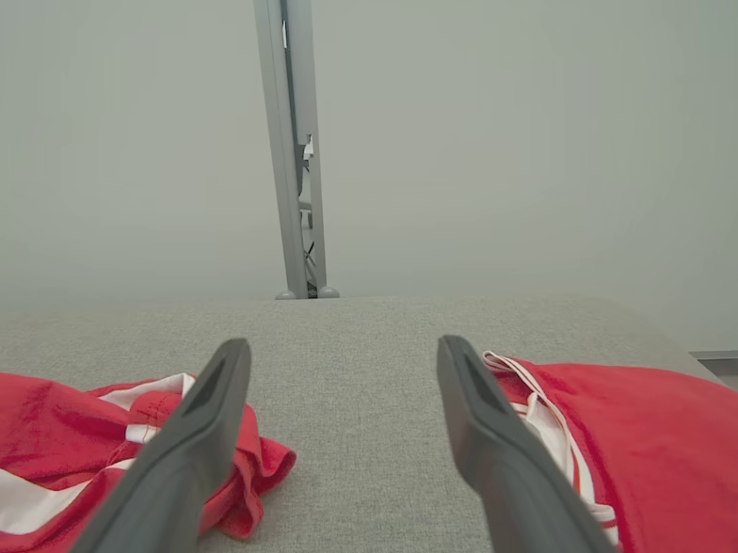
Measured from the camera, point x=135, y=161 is 73.2 cm away.
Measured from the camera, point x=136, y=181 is 74.4 cm away.
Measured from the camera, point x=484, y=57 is 72.2 cm away.
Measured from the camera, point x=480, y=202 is 81.4 cm away.
